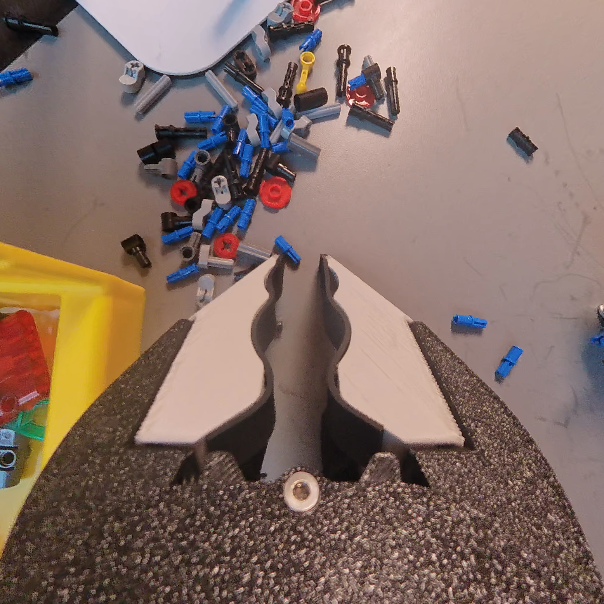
Please tell me whether the spot at (135, 109) or the spot at (359, 317) is farther from the camera. spot at (135, 109)
From the camera, how far is the spot at (315, 469) in millimeters? Number only. 149
In this picture, how far from the camera is the spot at (148, 229) in millimeters? Number only. 156
Give me the depth of the spot at (444, 66). In millimeters, please. Number only. 163
How far is the spot at (135, 109) located from the spot at (444, 66) in millimeters? Number only. 165
distance camera the spot at (287, 298)
In millimeters, please. Number only. 155
